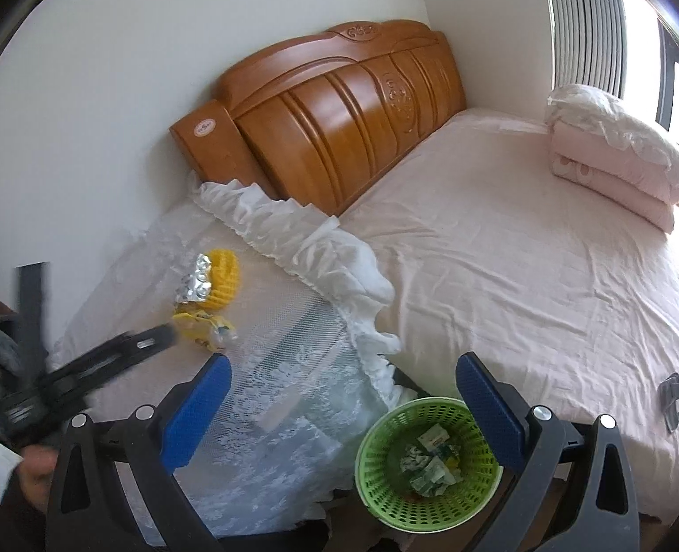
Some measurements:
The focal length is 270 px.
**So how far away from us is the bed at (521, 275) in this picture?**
Approximately 576 mm.

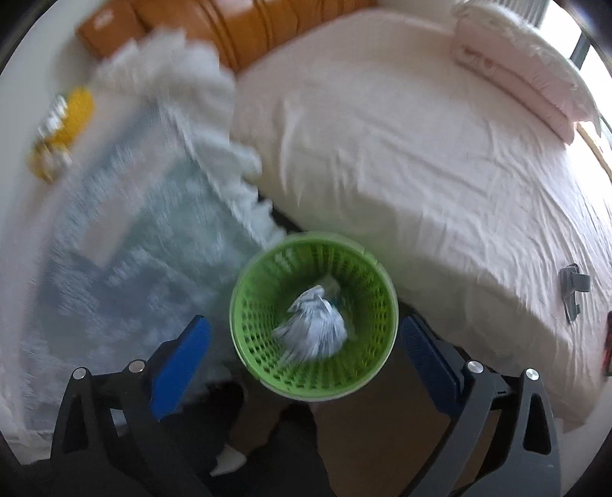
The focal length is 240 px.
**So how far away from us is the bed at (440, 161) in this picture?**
Approximately 435 mm.

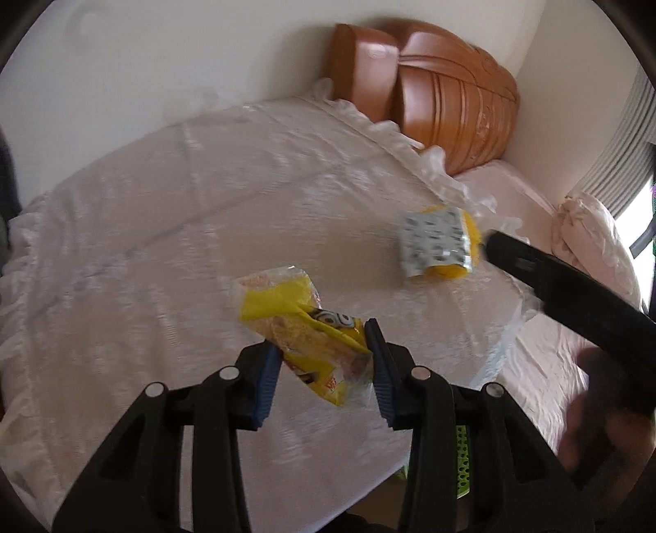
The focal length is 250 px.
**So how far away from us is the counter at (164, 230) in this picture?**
Approximately 227 mm.

